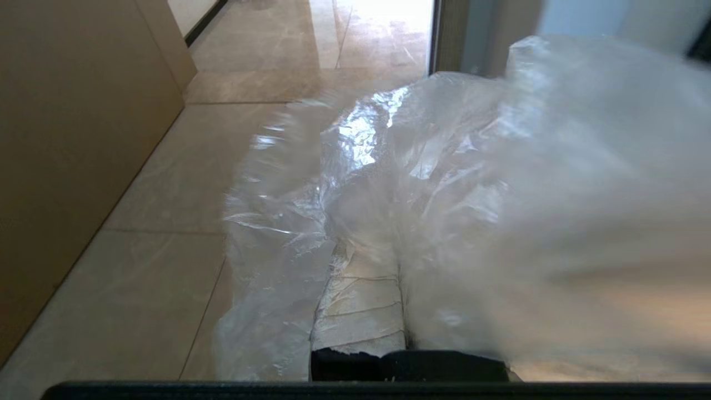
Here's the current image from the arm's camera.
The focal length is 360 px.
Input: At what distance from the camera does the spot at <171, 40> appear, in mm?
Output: 1334
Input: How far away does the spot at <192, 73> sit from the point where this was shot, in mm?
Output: 1527
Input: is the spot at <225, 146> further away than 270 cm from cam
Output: no
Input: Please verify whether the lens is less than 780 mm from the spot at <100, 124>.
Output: no
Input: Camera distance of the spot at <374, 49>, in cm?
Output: 161.6
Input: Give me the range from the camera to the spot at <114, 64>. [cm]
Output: 104.4
